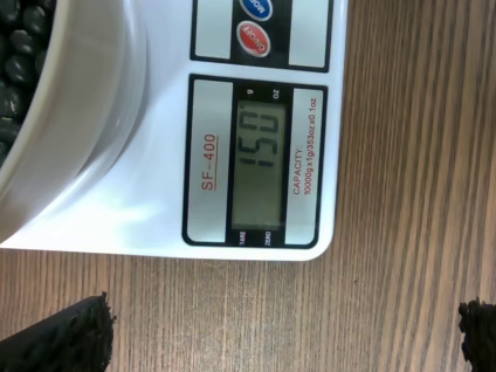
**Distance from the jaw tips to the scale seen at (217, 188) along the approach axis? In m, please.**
0.066

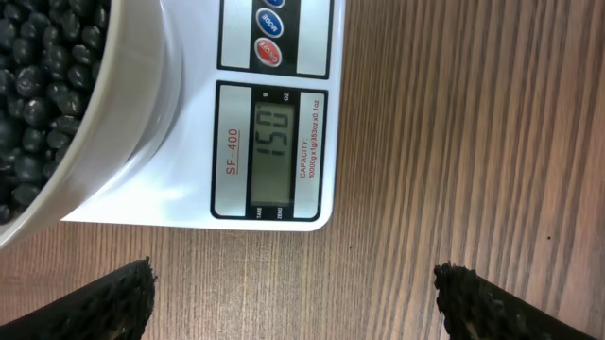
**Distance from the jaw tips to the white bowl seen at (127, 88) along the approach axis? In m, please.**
0.010

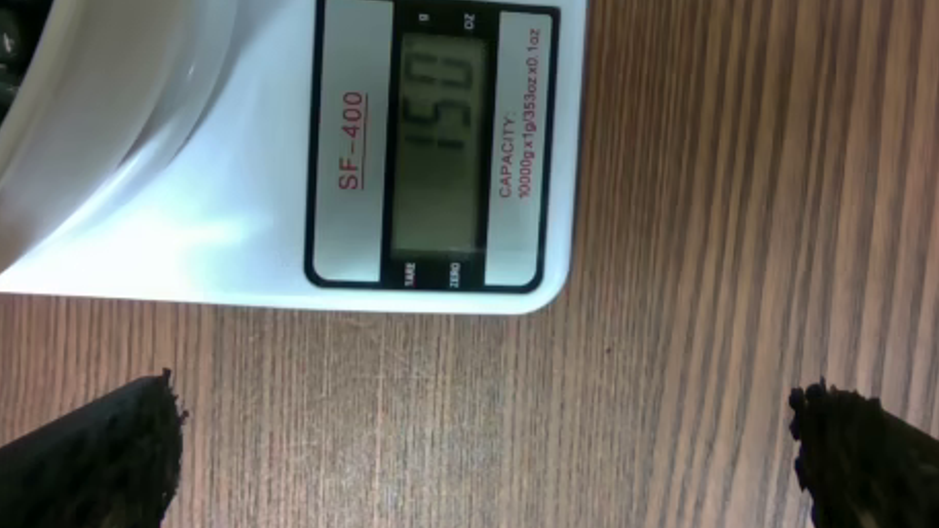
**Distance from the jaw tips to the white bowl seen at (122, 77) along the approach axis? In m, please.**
0.015

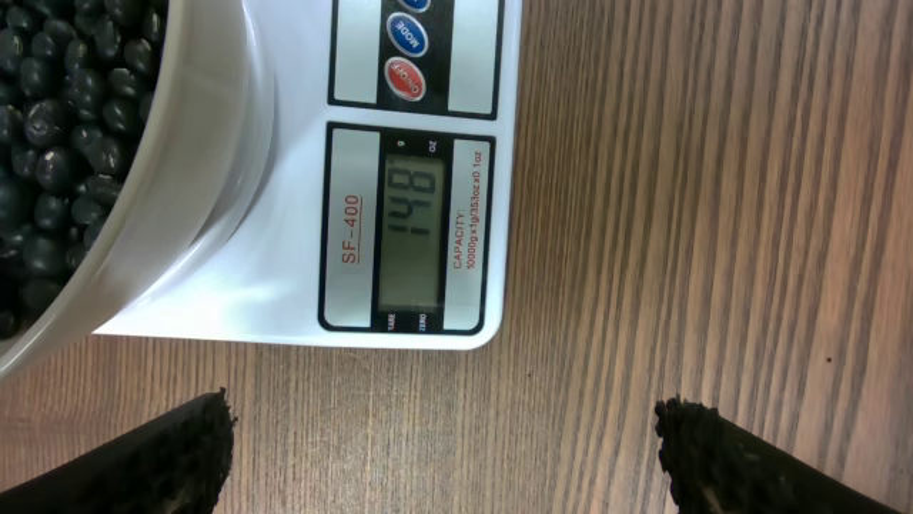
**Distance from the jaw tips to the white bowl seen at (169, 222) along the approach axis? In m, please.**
0.008

